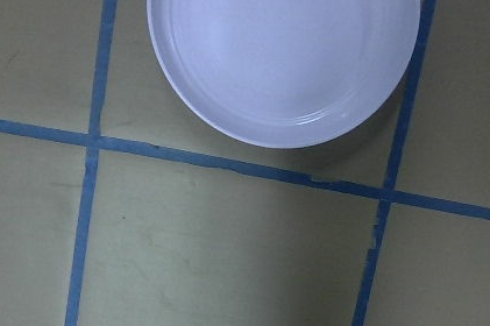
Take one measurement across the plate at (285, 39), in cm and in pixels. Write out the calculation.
Real size ~ 19.4 cm
Edge pixels: (153, 44), (413, 44)
Apparent size = 413 - 153 = 260 px
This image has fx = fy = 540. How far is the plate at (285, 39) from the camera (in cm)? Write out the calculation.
Distance = focal length * real size / apparent size = 540 * 19.4 / 260 = 40.3 cm
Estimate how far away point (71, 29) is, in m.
0.420
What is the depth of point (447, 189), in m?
0.449
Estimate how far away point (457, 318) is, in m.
0.470
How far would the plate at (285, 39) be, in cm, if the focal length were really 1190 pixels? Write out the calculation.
Distance = focal length * real size / apparent size = 1190 * 19.4 / 260 = 88.8 cm
